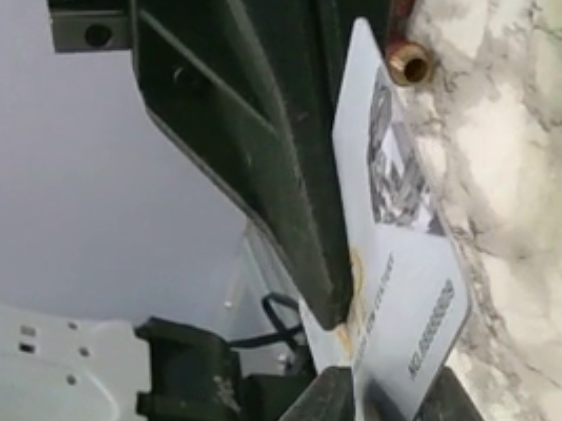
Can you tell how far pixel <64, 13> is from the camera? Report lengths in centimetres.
19.6 centimetres
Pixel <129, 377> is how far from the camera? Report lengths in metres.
0.463 metres
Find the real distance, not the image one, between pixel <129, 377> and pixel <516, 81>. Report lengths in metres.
0.260 metres
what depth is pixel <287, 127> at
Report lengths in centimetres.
15.0 centimetres
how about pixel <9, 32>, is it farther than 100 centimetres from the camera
nope
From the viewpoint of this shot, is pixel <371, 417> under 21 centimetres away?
yep
